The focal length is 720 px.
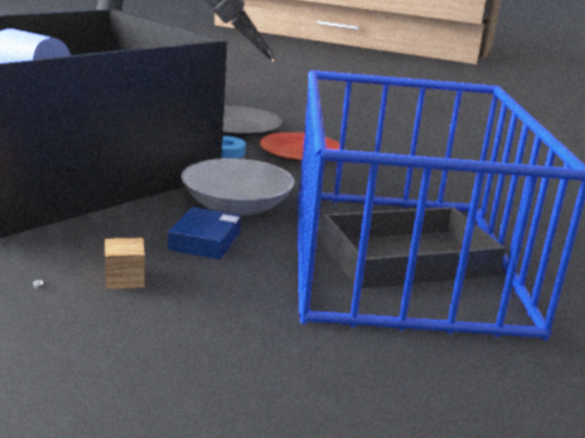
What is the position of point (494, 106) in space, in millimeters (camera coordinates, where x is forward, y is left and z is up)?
(1046, -295, 165)

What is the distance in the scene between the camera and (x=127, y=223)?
38.69 inches

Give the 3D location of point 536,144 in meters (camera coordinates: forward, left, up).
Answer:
(0.861, -0.293, 0.090)

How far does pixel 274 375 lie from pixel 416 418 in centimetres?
14.0

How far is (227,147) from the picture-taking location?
124.6 cm

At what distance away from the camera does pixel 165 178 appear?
108.4 cm

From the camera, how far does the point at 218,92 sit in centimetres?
110.5

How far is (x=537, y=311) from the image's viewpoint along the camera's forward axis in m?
0.828

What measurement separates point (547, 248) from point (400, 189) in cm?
40.3

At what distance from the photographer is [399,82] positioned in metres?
1.030

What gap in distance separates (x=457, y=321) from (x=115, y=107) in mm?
528

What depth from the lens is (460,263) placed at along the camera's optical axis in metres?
0.759

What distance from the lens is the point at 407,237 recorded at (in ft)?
3.310

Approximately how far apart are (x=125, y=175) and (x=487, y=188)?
0.522 m
